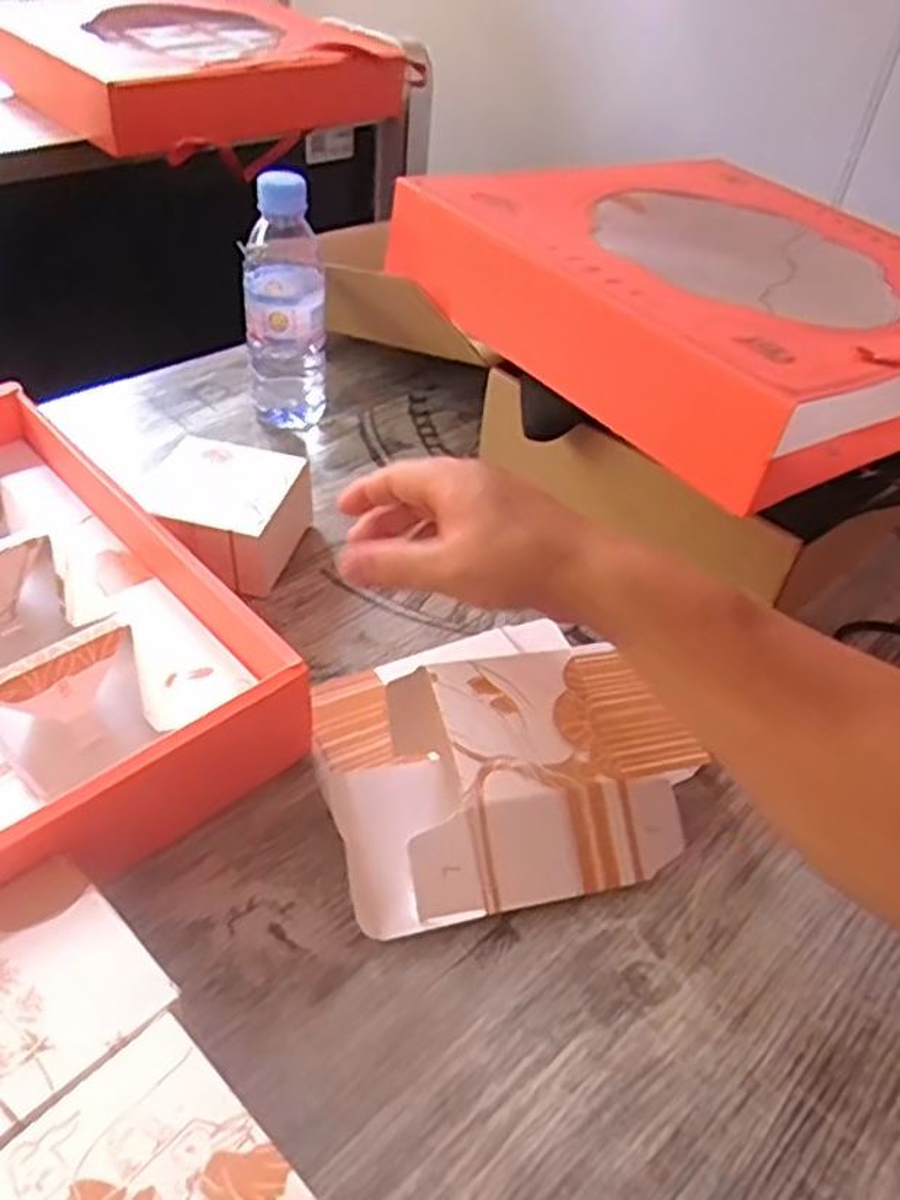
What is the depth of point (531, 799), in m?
0.44
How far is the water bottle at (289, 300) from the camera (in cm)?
65.6
